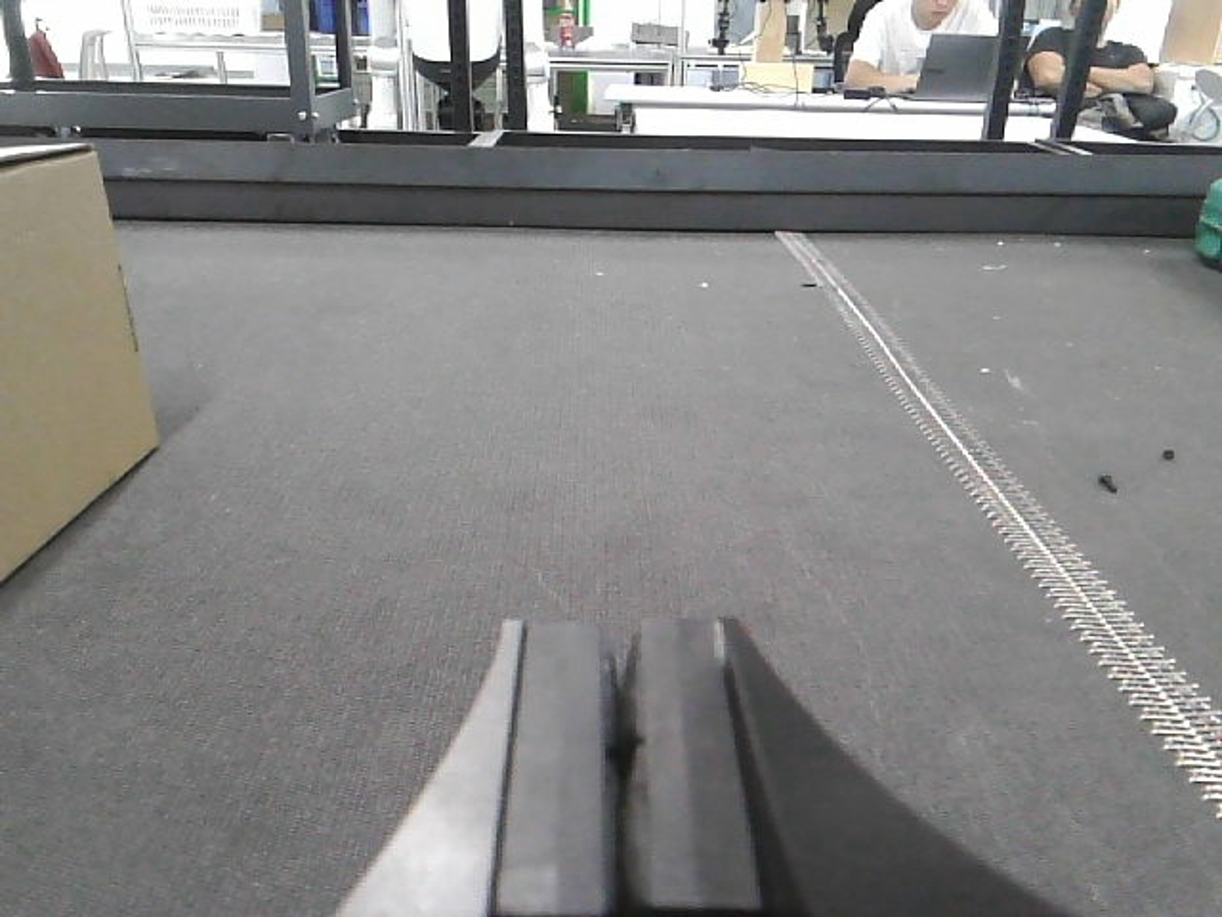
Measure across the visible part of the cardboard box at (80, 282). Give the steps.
Real span ≈ 16.4 cm
Opposite edges: (80, 146), (80, 512)
Span in the image = 512 - 146 = 366 px
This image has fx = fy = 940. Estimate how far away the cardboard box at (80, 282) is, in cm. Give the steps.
Depth = focal length × real span / span in the image = 940 × 16.4 / 366 = 42.1 cm
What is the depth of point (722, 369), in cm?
61.4
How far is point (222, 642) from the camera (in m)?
0.35
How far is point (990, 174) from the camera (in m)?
0.96
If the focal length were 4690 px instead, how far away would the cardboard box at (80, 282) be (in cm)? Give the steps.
Depth = focal length × real span / span in the image = 4690 × 16.4 / 366 = 210.2 cm
